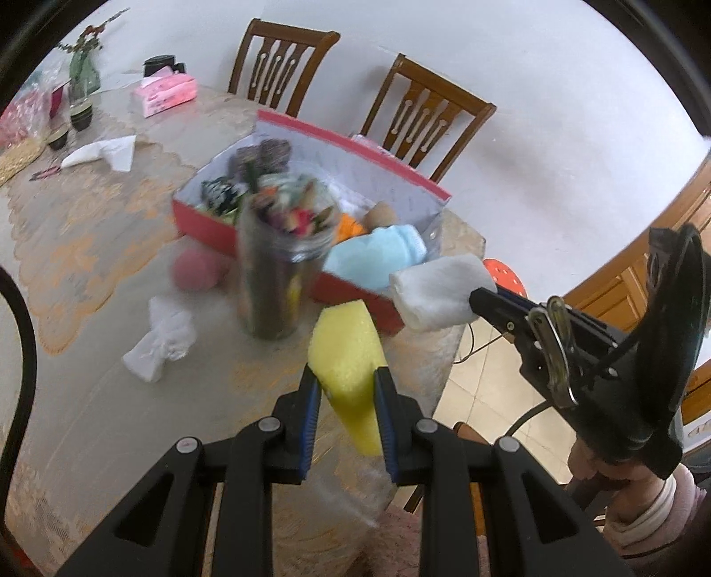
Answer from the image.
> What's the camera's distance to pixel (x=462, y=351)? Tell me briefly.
The camera is 1.269 meters from pixel (x=462, y=351).
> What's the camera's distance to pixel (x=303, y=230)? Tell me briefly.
It's about 0.134 meters away.
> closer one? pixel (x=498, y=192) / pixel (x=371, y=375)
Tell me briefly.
Pixel (x=371, y=375) sits closer.
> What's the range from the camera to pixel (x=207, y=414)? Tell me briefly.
Around 0.189 meters.
